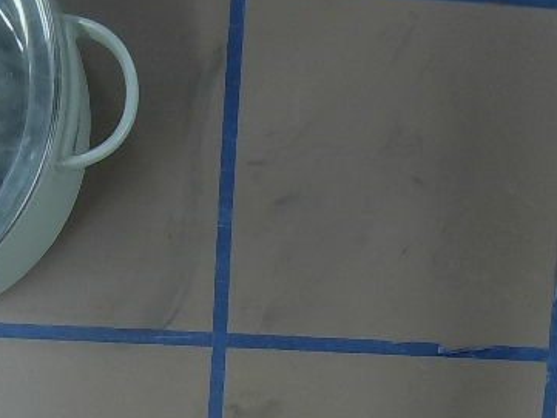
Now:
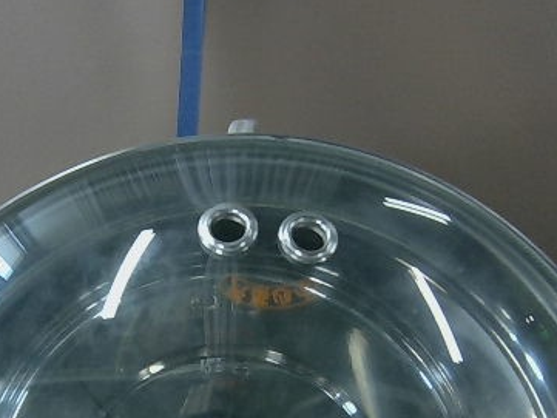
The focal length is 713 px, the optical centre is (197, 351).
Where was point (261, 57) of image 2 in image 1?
out of view
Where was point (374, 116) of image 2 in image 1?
out of view
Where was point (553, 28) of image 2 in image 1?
out of view
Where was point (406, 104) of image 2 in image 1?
out of view
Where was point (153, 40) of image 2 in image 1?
out of view
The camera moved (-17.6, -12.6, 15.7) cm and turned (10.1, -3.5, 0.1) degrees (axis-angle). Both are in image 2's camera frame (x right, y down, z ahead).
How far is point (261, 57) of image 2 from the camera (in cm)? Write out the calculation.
Same point in image 1: out of view, so can't triangulate
Estimated depth ≈ 34.7 cm
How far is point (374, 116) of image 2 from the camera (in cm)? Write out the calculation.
Same point in image 1: out of view, so can't triangulate
Estimated depth ≈ 34.5 cm
